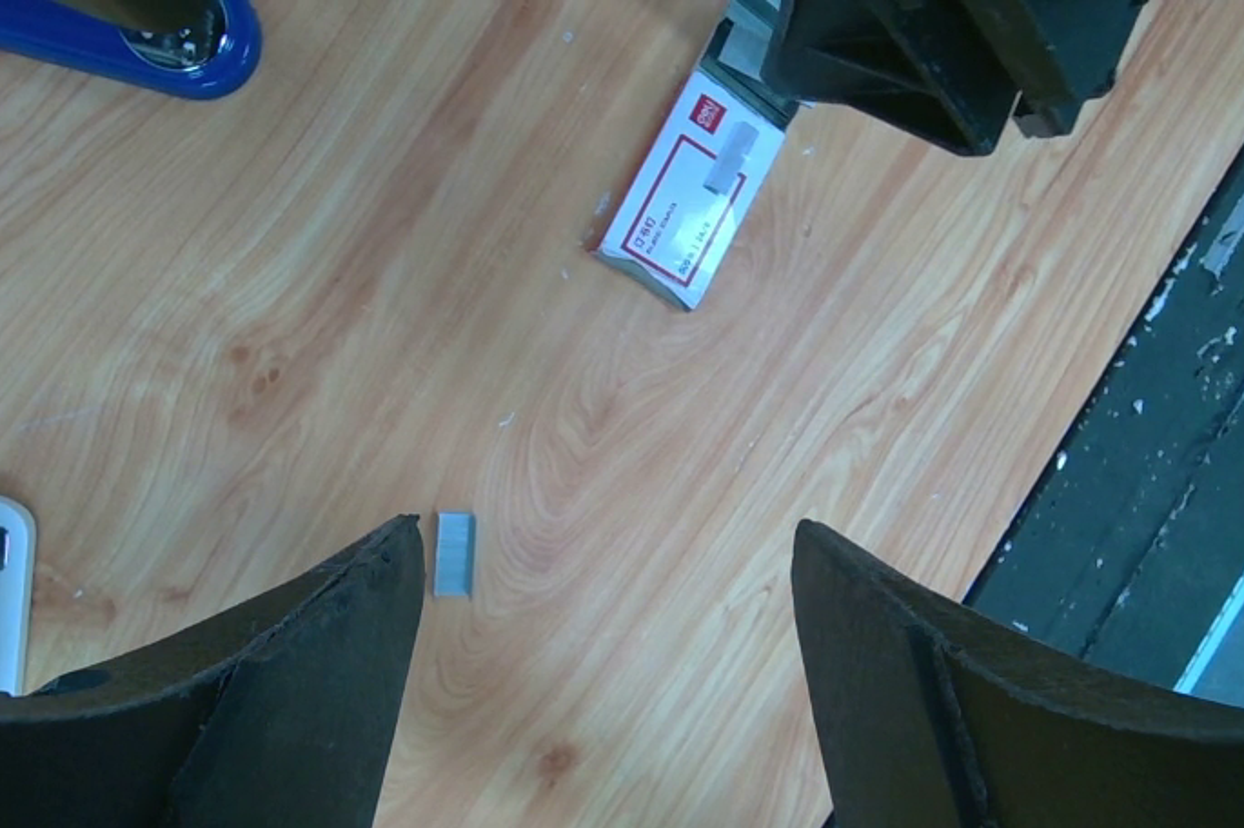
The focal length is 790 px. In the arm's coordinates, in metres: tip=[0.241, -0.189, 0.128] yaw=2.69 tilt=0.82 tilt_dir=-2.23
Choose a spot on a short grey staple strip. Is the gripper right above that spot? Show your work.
Short grey staple strip: at (453, 551)
Where the gripper would land: (530, 460)
Offset right in the image: about -0.027 m
Offset up in the image: about -0.030 m
Image right, in the arm's axes = (cos(yaw), sin(yaw)) = (cos(2.69), sin(2.69)) = (-0.900, 0.436)
Image up, in the arm's axes = (-sin(yaw), cos(yaw)) = (-0.436, -0.900)
Move = offset right * image right + offset up * image up = -0.027 * (-0.900, 0.436) + (-0.030) * (-0.436, -0.900) = (0.037, 0.015) m
Target = tip + move = (0.241, -0.189) + (0.037, 0.015) = (0.278, -0.174) m
Length of the move = sqrt(0.037^2 + 0.015^2) = 0.040 m
Lined up (within 0.02 m)? 0.040 >= 0.02, so no
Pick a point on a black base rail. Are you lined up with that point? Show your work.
Black base rail: at (1210, 418)
Where the gripper would land: (530, 460)
Offset right in the image: about 0.297 m
Offset up in the image: about 0.014 m
Image right, in the arm's axes = (cos(yaw), sin(yaw)) = (cos(2.69), sin(2.69)) = (-0.900, 0.436)
Image up, in the arm's axes = (-sin(yaw), cos(yaw)) = (-0.436, -0.900)
Move = offset right * image right + offset up * image up = 0.297 * (-0.900, 0.436) + 0.014 * (-0.436, -0.900) = (-0.273, 0.117) m
Target = tip + move = (0.241, -0.189) + (-0.273, 0.117) = (-0.032, -0.072) m
Length of the move = sqrt((-0.273)^2 + 0.117^2) = 0.297 m
Lined up (within 0.02 m)? 0.297 >= 0.02, so no
